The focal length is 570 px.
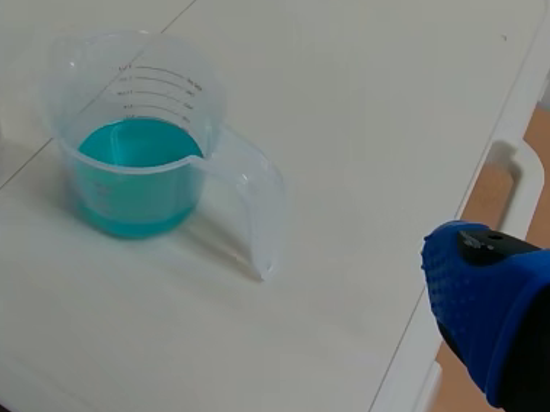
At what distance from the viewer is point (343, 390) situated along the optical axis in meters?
0.311

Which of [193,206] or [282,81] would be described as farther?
[282,81]

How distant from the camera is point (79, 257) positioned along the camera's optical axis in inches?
12.98

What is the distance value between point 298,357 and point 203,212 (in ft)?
0.356

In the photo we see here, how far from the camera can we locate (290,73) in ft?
1.448

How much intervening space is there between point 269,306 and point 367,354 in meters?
0.063

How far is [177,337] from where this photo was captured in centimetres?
31.3

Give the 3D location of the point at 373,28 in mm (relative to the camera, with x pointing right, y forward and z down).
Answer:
(82, 484, -148)

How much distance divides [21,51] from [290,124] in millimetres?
206

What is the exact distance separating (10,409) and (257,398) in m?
0.128

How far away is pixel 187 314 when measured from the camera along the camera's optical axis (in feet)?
1.056

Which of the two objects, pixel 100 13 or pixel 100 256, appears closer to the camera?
pixel 100 256

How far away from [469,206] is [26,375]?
1.071 feet

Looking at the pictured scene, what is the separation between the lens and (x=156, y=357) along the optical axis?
0.305m

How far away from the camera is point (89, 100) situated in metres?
0.327

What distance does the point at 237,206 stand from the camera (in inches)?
14.49

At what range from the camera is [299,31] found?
0.469 m

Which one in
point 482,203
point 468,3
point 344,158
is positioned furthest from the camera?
point 468,3

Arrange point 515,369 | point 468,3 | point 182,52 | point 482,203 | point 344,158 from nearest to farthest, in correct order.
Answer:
point 515,369, point 182,52, point 344,158, point 482,203, point 468,3

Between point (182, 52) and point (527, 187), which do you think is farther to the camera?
point (527, 187)

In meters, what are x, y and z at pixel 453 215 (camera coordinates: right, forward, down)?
(0.120, 0.390, 0.007)

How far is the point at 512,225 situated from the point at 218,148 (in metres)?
0.232

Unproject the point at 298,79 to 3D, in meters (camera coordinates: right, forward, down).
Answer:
(0.017, 0.439, -0.097)
